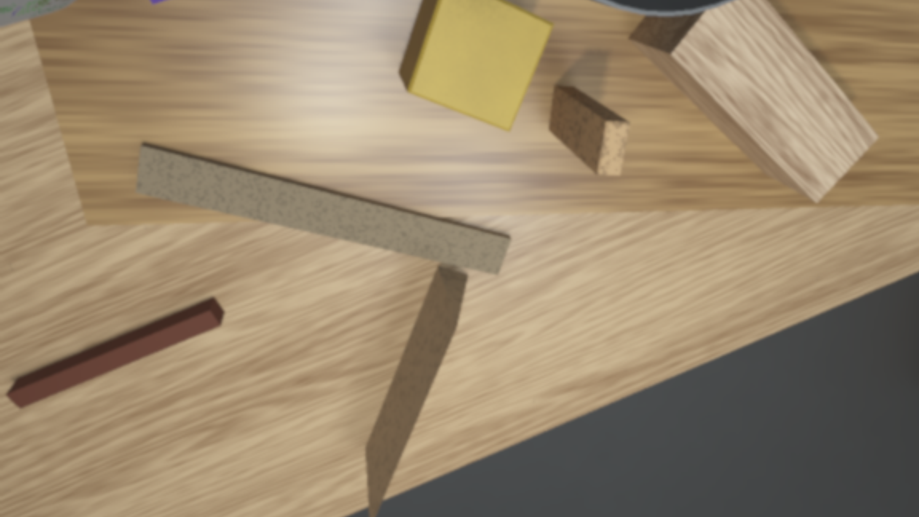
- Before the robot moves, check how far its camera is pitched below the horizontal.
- 63°
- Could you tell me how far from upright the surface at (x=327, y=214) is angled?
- 90°
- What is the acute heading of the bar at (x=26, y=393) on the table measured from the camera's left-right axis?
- 21°
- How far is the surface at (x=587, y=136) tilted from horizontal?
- 90°
